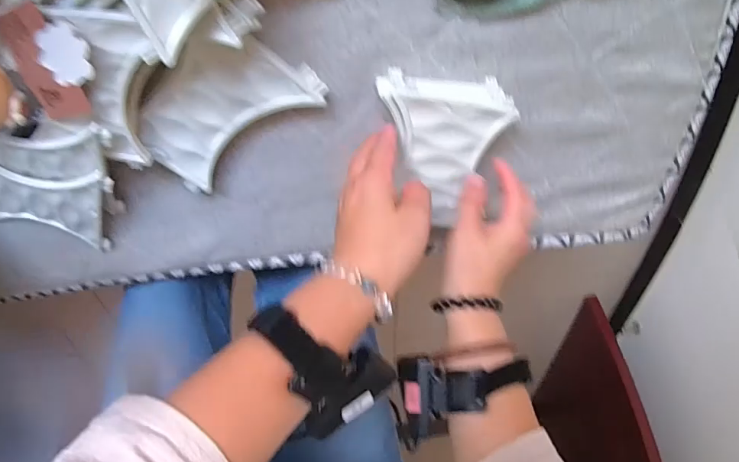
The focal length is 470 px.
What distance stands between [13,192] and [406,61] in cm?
35.6

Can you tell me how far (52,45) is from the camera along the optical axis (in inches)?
9.16

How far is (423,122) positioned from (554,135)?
0.467 ft

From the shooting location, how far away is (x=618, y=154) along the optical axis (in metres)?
0.43

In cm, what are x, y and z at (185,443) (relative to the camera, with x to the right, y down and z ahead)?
(-9.4, 10.7, 20.9)

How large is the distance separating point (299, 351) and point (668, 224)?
1.17 m

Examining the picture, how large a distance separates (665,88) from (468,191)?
235 mm

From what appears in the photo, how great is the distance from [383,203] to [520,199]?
141 millimetres

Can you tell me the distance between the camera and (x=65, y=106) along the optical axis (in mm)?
274

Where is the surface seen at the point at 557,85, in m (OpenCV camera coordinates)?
(0.166, -0.133, 0.379)

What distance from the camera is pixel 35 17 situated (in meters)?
0.21

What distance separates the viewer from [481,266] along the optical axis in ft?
1.20

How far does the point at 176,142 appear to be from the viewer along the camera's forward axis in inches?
13.77

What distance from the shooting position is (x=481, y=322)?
1.163ft

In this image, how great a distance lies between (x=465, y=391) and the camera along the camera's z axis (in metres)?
0.34

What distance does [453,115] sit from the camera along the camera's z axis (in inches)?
14.14

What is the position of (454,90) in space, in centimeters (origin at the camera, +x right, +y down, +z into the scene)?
(6.8, -11.2, 35.6)

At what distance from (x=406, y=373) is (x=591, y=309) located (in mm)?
1071
